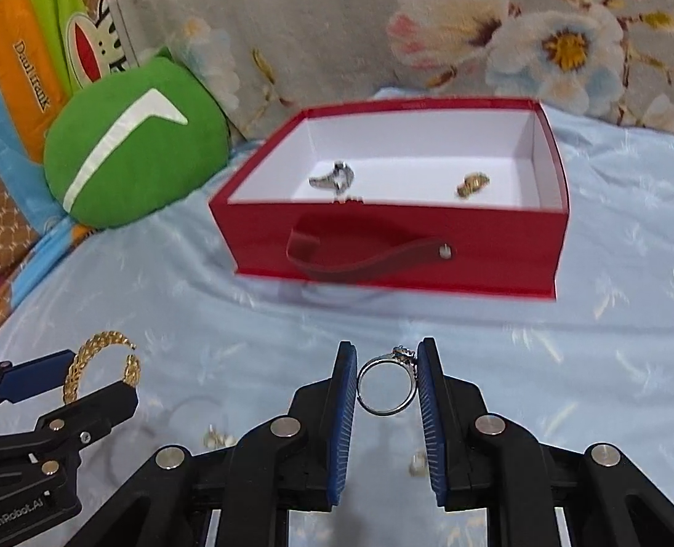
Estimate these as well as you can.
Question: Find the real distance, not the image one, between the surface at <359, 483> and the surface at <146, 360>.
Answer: around 9.2in

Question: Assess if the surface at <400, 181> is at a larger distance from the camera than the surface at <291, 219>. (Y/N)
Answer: Y

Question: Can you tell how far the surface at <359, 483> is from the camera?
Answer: around 8.3in

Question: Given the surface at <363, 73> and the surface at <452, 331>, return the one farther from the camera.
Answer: the surface at <363, 73>

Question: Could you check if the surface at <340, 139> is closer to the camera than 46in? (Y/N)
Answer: Y

